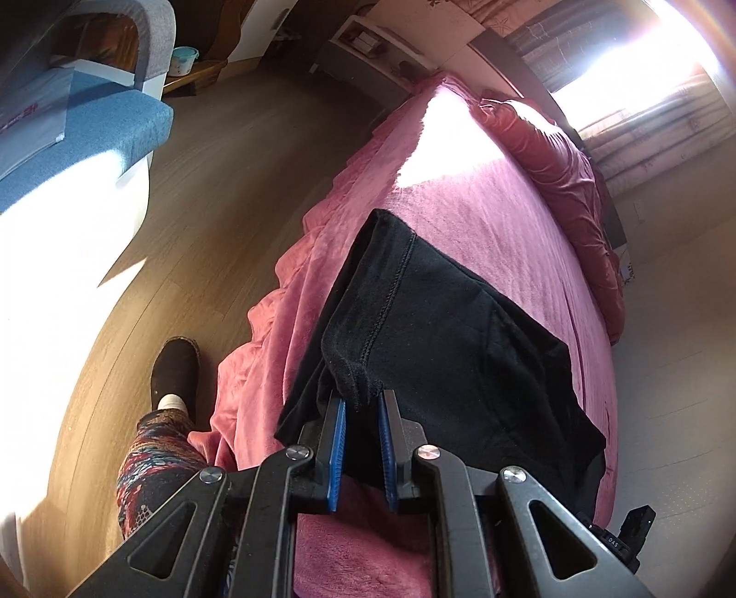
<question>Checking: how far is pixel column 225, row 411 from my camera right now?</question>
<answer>approximately 0.315 meters</answer>
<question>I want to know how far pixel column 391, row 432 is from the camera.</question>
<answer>approximately 0.088 meters</answer>
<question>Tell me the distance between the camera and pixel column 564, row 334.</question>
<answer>approximately 0.455 meters</answer>
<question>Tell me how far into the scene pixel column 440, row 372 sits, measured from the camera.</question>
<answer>approximately 0.211 meters</answer>
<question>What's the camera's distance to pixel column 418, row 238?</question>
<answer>approximately 0.249 meters</answer>
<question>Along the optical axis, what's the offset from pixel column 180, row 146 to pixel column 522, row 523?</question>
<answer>approximately -0.567 meters</answer>
